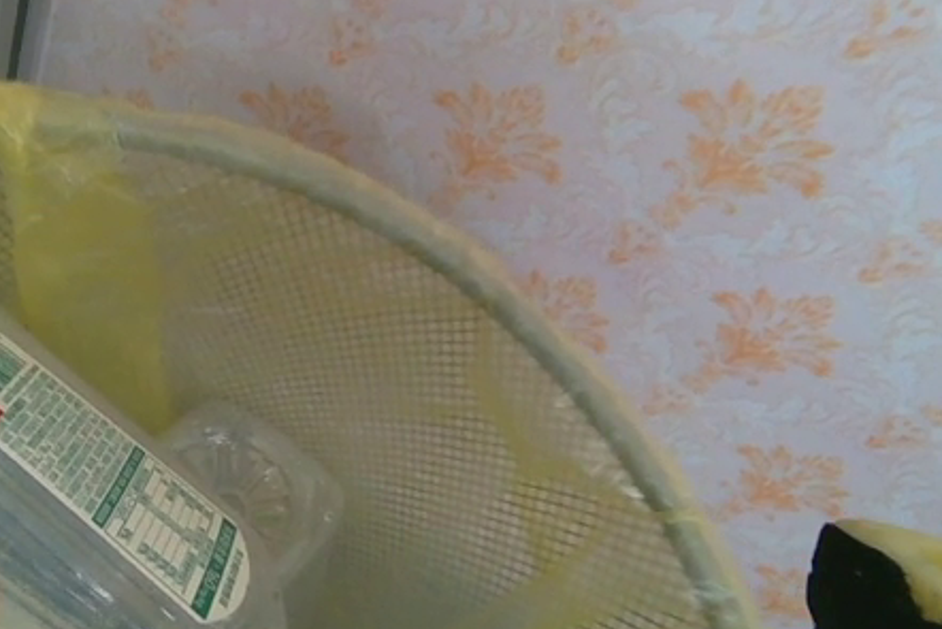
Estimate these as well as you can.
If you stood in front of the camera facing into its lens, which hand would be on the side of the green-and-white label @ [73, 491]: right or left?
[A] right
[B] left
A
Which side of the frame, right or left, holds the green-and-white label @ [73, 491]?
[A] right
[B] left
B
